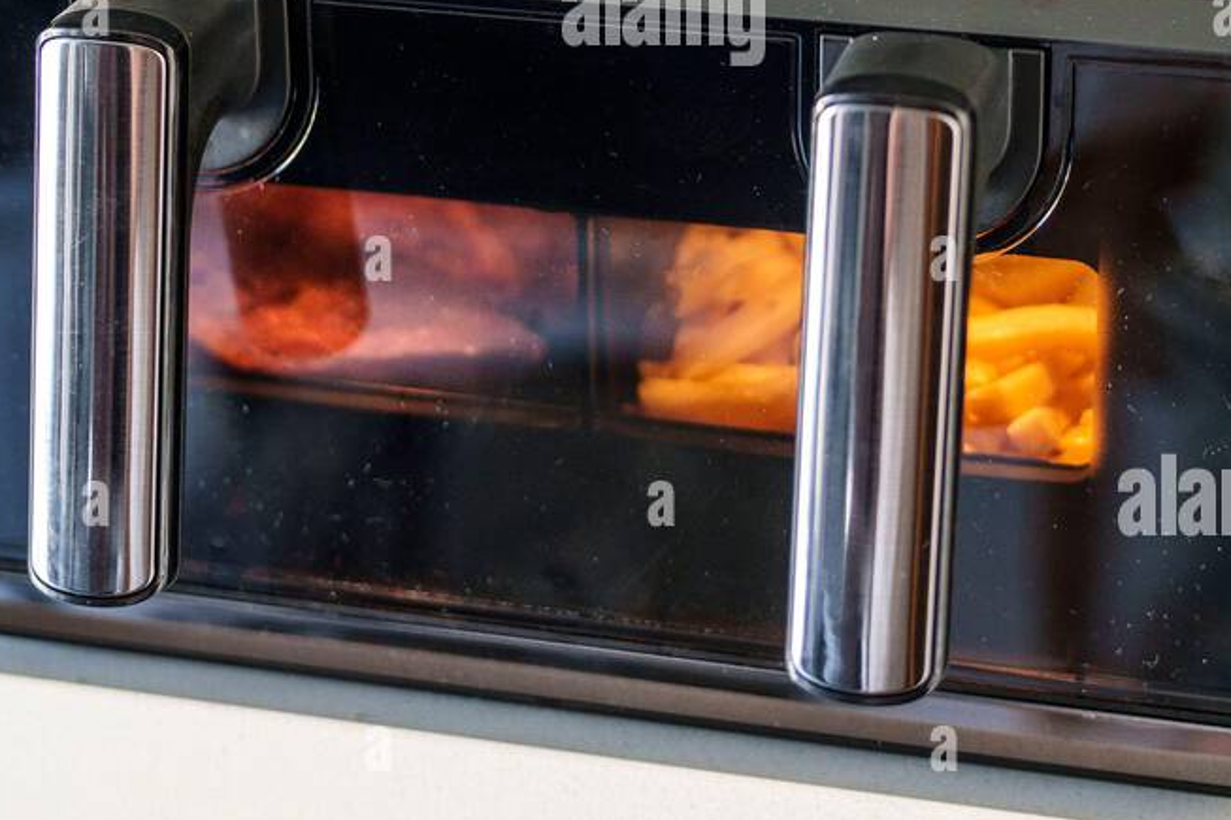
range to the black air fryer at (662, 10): 91.0 centimetres
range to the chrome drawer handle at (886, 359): 85.6 centimetres
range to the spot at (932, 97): 84.8 centimetres
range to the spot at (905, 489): 86.0 centimetres
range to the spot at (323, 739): 96.6 centimetres
